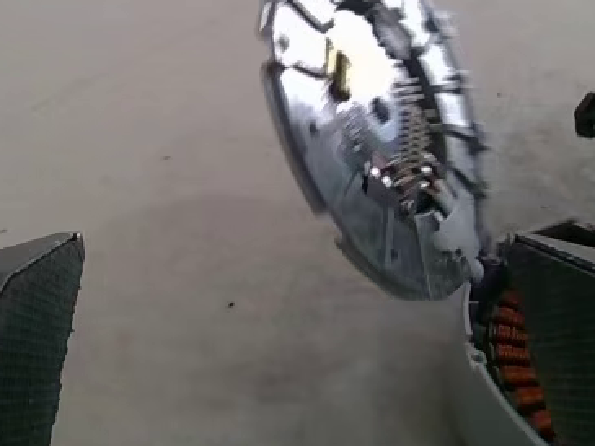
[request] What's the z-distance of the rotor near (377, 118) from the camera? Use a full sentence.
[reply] The rotor near (377, 118) is at a depth of 140mm.
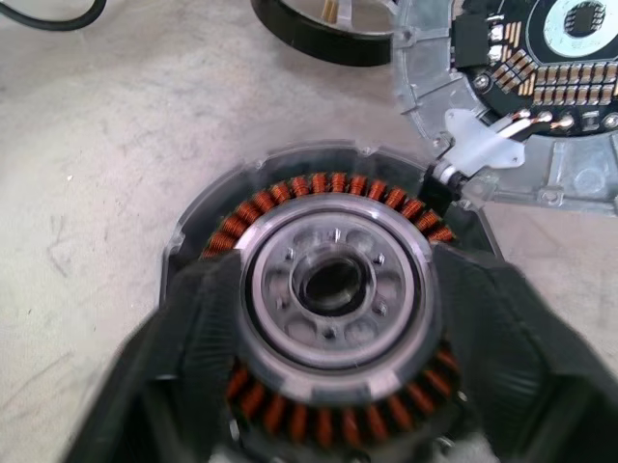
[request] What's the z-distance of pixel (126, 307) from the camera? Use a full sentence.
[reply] Pixel (126, 307) is at a depth of 138mm.
